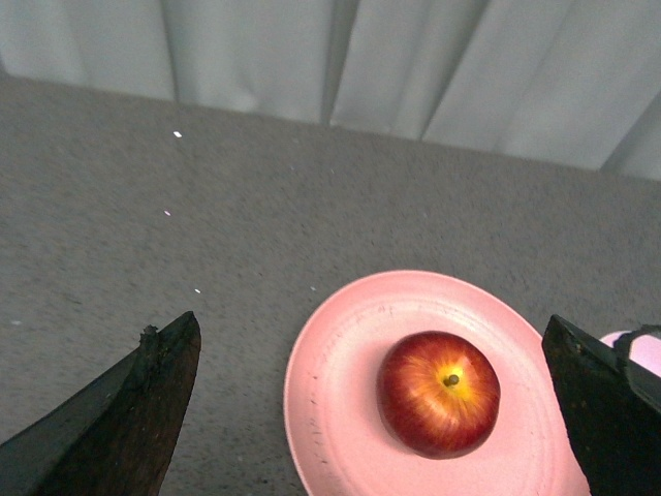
1. Along the hand's own axes, what displacement gets it to the plate seen at (336, 382)?
Left: 0.5 centimeters, down: 17.7 centimeters and forward: 14.6 centimeters.
2. Along the hand's own axes, what displacement gets it to the apple seen at (437, 393)?
Right: 5.5 centimeters, down: 13.1 centimeters and forward: 9.5 centimeters.
